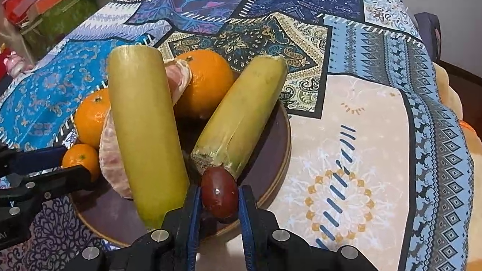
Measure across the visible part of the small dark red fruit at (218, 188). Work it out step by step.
Real size ≈ 2.9 cm
Opposite edges: (218, 166), (220, 219)
Size in the image = sqrt((220 - 218)^2 + (219 - 166)^2) = 53 px
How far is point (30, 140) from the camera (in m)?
0.217
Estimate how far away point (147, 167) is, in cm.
11.4
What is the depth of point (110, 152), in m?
0.141
